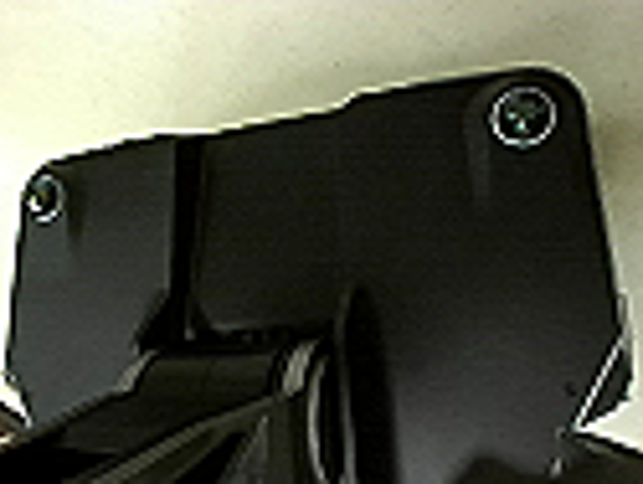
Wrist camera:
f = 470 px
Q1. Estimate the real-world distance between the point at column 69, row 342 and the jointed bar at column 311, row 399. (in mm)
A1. 320

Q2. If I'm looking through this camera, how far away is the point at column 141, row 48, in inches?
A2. 35.2

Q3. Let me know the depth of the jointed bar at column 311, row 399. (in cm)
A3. 36.5

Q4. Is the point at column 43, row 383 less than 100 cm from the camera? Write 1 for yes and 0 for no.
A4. 1

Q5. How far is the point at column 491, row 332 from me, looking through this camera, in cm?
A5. 37.9

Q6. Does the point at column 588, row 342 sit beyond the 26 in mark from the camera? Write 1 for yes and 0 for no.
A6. 0

